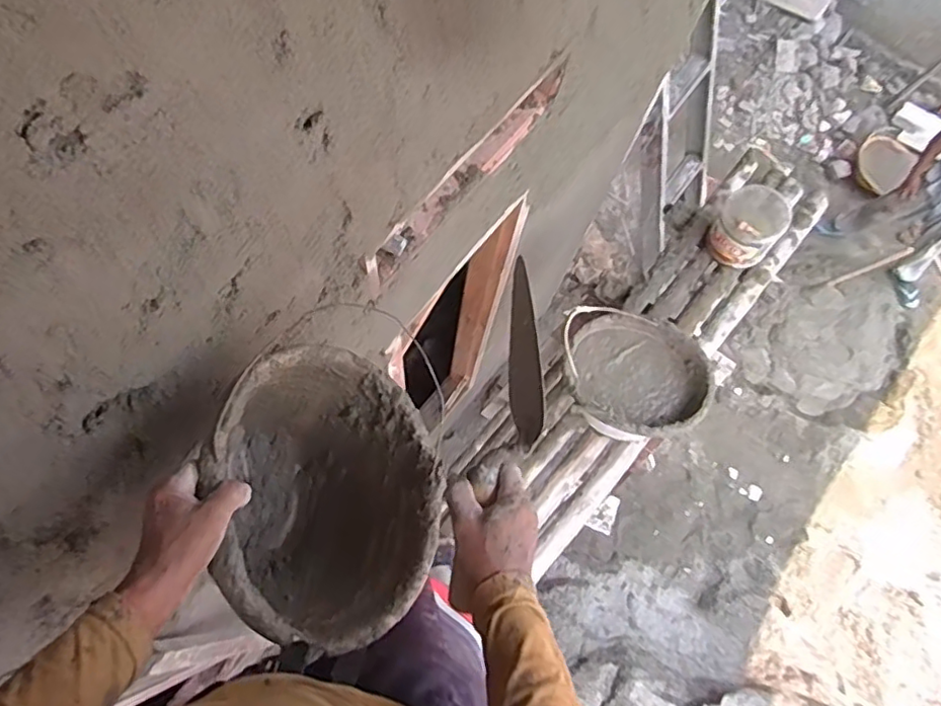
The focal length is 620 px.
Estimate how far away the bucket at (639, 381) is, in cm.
127.3
